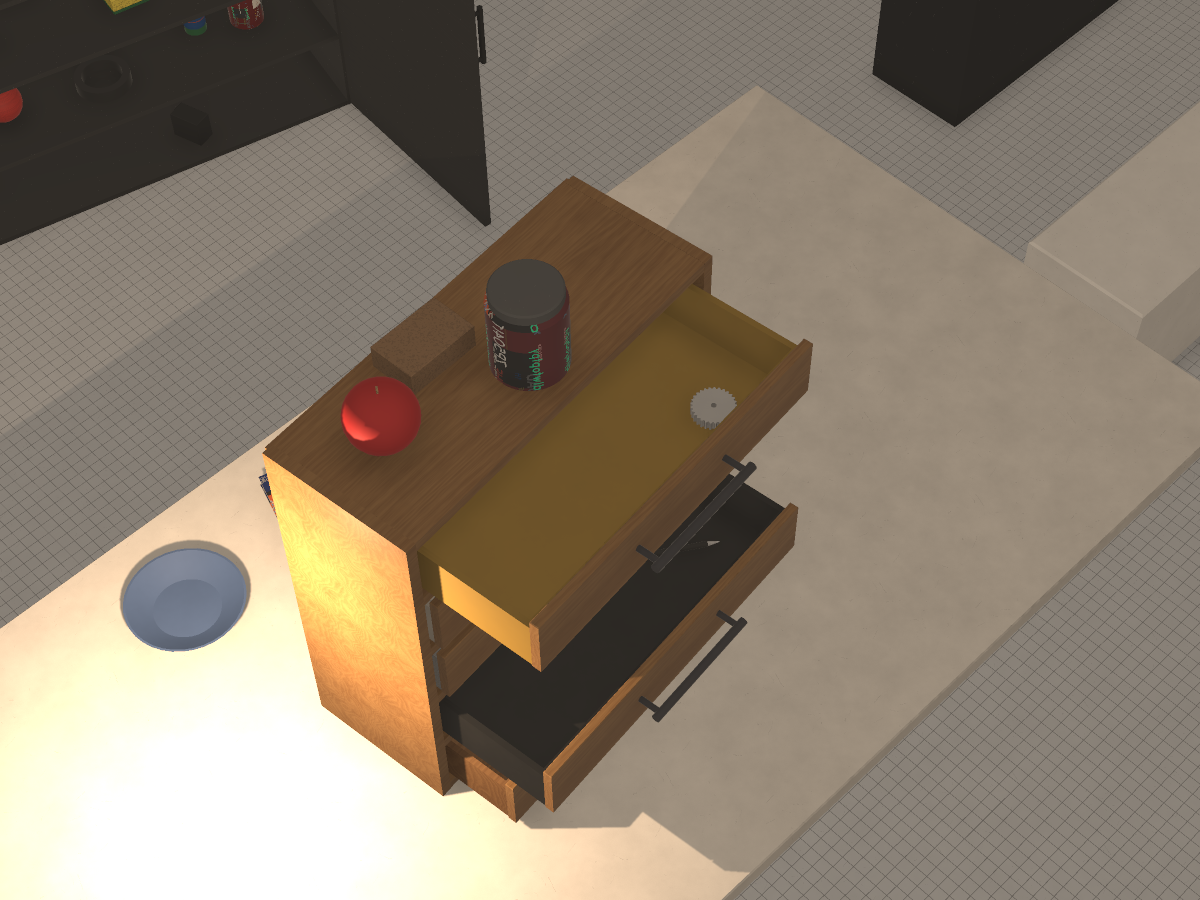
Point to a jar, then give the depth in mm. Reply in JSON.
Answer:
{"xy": [528, 325], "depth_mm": 2102}

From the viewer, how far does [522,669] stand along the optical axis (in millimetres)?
2449

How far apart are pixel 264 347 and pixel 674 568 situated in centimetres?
141.9

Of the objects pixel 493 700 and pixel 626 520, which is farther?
pixel 493 700

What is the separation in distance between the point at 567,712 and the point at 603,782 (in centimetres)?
12.8

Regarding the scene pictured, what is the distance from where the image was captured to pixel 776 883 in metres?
3.089

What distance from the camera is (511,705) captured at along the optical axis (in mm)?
2420

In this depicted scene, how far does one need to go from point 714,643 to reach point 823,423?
1.257ft

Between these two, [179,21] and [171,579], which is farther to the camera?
[179,21]

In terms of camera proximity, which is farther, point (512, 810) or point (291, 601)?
point (291, 601)

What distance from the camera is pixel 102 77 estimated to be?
389.2 centimetres

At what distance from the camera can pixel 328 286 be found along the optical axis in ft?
12.507

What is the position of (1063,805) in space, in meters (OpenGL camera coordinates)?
(0.707, -0.542, -3.161)

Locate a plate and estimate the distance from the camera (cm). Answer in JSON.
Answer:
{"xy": [184, 600], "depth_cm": 264.8}

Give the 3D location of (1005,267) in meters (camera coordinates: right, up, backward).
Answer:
(0.583, 0.263, -2.981)

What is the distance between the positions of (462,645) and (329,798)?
34.2 cm

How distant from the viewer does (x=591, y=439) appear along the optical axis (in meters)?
2.273

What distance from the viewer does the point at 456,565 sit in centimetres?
217.5

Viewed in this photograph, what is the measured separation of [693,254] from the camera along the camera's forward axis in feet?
7.556
